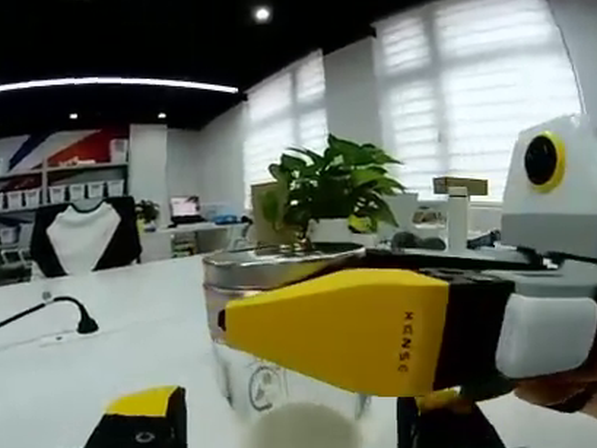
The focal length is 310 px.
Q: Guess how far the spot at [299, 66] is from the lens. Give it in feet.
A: About 10.8 ft from the camera.
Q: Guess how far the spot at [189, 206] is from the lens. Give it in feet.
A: I'd say 10.4 ft.
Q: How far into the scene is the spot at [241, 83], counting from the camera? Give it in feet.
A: Maybe 13.4 ft.
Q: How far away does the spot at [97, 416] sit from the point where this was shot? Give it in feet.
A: 0.6 ft.
